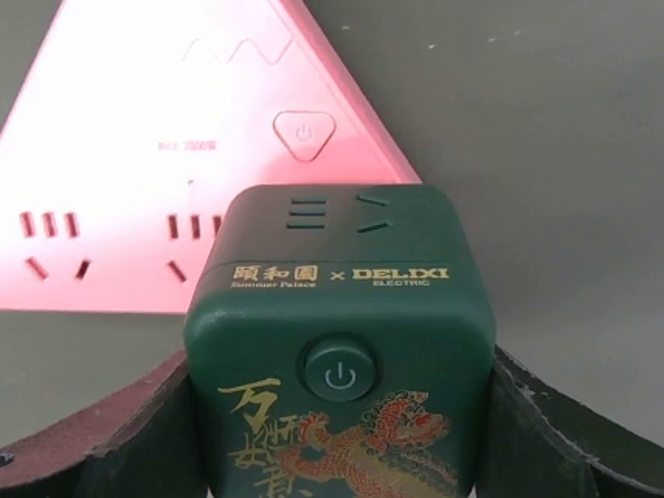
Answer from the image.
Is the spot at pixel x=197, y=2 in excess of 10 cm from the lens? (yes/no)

yes

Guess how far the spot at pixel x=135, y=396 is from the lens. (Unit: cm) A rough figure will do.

10 cm

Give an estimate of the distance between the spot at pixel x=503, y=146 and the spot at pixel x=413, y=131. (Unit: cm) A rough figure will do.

3 cm

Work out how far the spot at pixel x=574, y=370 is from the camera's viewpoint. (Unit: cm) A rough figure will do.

21 cm

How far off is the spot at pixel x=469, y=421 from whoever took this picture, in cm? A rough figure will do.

12 cm

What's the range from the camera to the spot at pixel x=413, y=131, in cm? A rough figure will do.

19 cm

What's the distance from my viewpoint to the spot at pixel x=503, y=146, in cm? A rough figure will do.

19 cm

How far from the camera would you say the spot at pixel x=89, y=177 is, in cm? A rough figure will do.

16 cm

